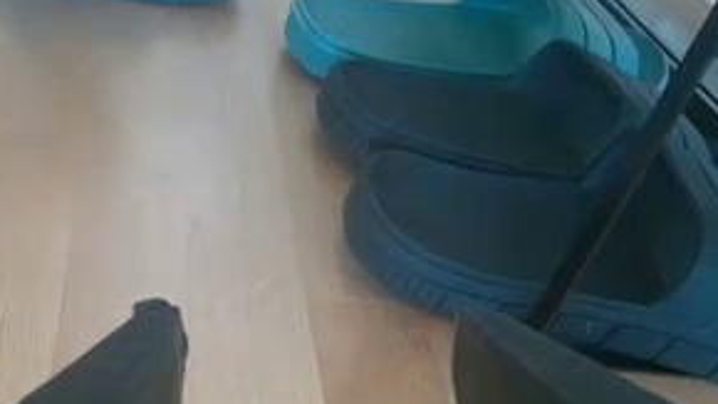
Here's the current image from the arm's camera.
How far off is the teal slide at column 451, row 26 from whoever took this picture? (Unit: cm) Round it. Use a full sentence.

The camera is separated from the teal slide at column 451, row 26 by 51 centimetres.

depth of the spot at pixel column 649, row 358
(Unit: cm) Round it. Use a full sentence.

The camera sees the spot at pixel column 649, row 358 at a depth of 34 centimetres.

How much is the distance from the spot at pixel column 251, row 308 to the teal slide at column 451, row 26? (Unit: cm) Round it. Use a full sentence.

The direct distance between the spot at pixel column 251, row 308 and the teal slide at column 451, row 26 works out to 27 centimetres.

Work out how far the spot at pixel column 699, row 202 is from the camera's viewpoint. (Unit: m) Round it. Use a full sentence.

Seen from the camera, the spot at pixel column 699, row 202 lies at a depth of 0.35 metres.

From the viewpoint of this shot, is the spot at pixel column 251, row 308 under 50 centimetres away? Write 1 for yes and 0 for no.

1

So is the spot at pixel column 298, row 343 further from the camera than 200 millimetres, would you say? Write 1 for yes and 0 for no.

1

